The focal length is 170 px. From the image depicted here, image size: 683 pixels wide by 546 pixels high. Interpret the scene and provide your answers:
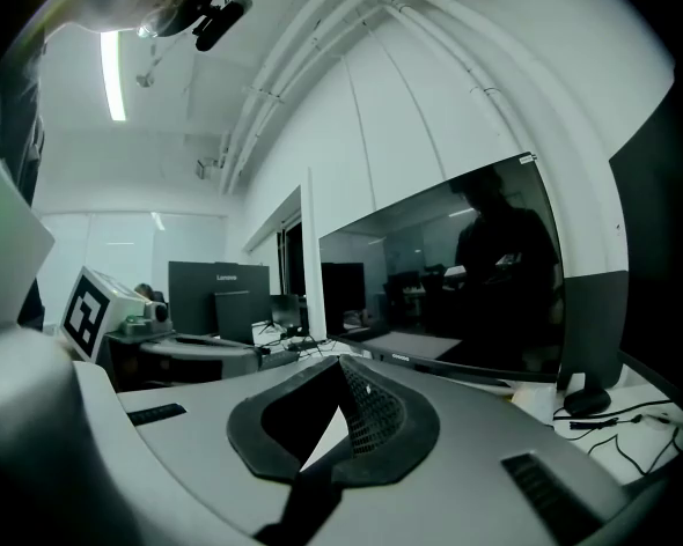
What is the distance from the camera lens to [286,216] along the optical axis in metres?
1.677

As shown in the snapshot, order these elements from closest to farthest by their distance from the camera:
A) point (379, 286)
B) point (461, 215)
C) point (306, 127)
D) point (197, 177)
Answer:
point (461, 215) → point (379, 286) → point (306, 127) → point (197, 177)

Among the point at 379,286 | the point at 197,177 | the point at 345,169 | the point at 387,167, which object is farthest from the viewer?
the point at 197,177

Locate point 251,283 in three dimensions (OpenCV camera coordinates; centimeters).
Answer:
(-48.8, 6.0, 88.7)

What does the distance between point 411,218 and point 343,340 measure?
1.344ft

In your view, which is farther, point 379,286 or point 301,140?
point 301,140

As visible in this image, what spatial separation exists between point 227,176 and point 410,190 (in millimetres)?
2803

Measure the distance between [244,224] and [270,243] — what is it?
97.6 cm

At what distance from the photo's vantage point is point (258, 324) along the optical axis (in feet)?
4.271

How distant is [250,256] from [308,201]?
7.104ft

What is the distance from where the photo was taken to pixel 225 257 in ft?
8.370

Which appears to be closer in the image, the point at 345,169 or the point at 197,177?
the point at 345,169

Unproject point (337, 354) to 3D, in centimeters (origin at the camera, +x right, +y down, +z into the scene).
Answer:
(-1.6, 33.9, 68.7)

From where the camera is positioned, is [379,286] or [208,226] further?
[208,226]

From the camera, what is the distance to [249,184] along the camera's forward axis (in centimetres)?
253.9

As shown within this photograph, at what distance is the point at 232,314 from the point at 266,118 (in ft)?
6.293

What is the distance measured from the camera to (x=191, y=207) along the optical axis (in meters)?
2.202

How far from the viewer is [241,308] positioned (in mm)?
746

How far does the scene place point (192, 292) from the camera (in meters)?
0.602

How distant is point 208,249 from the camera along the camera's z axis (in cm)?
239.5

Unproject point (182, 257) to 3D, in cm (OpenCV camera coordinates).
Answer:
(-244.0, -23.7, 212.1)

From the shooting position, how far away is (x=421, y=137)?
52.2 cm

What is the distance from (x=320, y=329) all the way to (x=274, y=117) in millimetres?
2283
